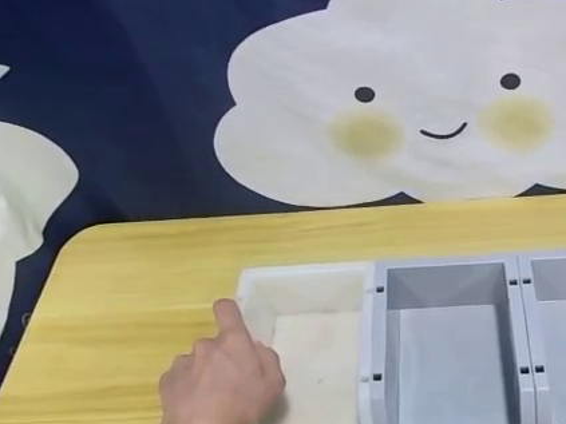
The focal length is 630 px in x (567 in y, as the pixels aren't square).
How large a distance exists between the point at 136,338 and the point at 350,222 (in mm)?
242

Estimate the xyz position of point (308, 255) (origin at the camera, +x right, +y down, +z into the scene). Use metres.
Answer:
(0.025, 0.048, 0.629)

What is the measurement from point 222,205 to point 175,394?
0.30 meters

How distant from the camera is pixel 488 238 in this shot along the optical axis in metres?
0.60

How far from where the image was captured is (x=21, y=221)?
725 millimetres

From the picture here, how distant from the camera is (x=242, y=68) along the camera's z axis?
1.917ft

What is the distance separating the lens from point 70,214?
2.509 feet

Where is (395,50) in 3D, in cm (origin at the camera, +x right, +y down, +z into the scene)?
(9.7, -15.5, 55.2)

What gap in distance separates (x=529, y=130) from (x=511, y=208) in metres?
0.10

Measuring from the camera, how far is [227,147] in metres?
0.66

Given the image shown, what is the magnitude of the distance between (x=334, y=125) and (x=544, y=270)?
0.25 metres

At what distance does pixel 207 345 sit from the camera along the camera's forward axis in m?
0.50

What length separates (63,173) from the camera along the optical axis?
767 millimetres

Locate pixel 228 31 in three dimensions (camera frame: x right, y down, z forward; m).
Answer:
(-0.041, -0.163, 0.558)

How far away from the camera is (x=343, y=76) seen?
579mm

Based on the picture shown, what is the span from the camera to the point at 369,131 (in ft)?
2.04
